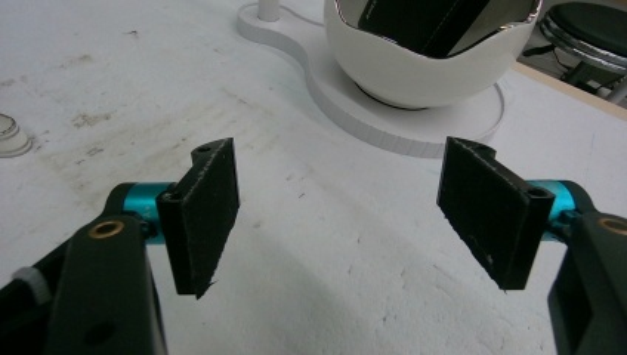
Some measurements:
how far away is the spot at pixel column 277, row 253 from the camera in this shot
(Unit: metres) 0.165
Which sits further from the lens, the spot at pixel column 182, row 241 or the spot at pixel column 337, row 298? spot at pixel column 337, row 298
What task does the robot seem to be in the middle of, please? Possibly reaching toward the bowl with an open gripper
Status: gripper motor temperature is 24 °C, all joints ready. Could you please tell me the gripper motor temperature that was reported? 24 °C
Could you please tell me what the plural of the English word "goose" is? The plural of "goose" is "geese".
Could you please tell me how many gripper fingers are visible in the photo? There are two gripper fingers visible.
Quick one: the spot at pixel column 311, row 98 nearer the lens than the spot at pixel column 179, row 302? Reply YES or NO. NO.
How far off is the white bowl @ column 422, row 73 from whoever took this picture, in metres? 0.185
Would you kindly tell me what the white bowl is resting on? A white, curved-edged base
